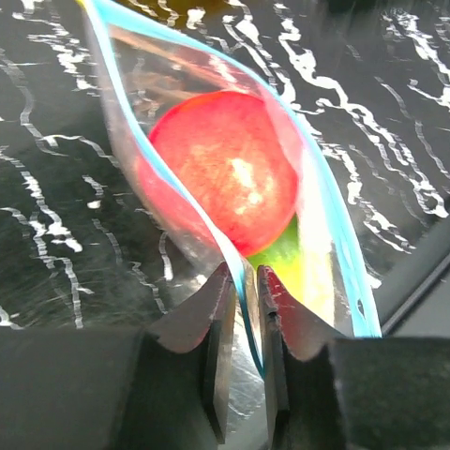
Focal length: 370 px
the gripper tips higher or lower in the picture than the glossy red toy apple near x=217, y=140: lower
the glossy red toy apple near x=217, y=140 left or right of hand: left
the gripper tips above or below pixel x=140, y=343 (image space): above
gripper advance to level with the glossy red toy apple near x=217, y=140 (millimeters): 58
